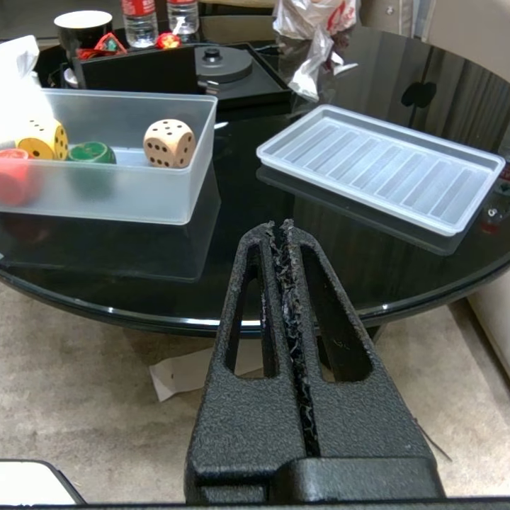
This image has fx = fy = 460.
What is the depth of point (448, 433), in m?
0.76
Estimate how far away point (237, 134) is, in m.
0.66
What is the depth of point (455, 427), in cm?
76.2
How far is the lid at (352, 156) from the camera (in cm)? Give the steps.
True size ≈ 26.4 cm
Opposite edges: (280, 132), (482, 199)
Apparent size = √((482 - 280)² + (199 - 132)²) = 213 px
Distance = focal length · true size / apparent size = 460 · 26.4 / 213 = 57.0 cm
